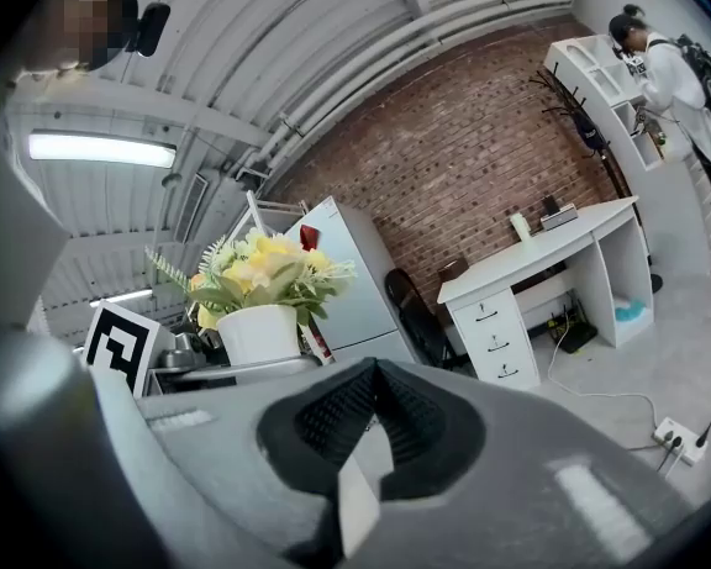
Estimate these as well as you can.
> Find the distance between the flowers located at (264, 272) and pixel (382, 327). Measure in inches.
37.2 in.
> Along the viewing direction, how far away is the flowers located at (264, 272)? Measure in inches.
6.7 in.
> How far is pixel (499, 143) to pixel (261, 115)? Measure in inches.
88.5 in.
